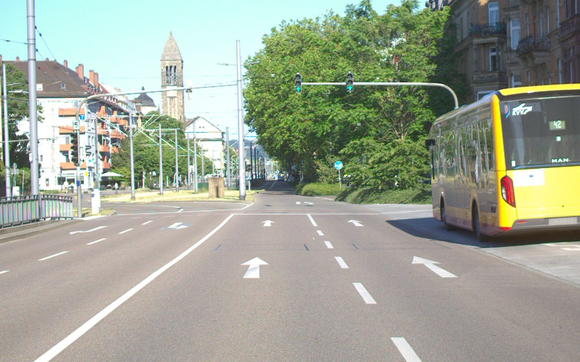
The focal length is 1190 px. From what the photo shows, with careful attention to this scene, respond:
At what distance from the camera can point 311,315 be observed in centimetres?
1301

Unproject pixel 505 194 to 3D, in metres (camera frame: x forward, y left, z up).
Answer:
(24.40, -4.40, -0.27)

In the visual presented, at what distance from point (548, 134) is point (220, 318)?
12.9 meters

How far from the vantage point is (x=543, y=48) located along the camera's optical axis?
223 feet

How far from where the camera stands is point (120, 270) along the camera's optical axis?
2049 centimetres

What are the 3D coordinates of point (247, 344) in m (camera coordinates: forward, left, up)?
(10.78, 0.38, -1.47)

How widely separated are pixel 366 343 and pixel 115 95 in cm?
4273

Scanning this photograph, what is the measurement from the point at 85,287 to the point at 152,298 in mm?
2491

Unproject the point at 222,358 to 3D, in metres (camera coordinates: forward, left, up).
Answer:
(10.02, 0.56, -1.48)

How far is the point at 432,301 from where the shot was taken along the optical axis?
1445 centimetres

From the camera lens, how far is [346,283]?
1711 centimetres

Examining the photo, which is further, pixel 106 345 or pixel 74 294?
pixel 74 294

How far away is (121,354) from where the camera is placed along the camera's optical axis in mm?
10340

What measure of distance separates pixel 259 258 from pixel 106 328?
34.8 feet

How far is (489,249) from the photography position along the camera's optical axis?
24.6 meters

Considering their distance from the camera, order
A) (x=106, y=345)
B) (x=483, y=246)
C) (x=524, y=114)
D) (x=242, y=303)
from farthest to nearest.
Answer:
(x=483, y=246)
(x=524, y=114)
(x=242, y=303)
(x=106, y=345)

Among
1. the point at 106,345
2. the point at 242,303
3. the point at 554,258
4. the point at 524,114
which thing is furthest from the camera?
the point at 524,114

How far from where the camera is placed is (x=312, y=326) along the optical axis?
12.1 meters

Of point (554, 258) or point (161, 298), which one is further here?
point (554, 258)

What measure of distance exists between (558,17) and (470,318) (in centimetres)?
5938

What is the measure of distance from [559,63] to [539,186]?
45.7 m

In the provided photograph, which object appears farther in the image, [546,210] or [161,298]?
[546,210]

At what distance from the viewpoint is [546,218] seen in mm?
23896
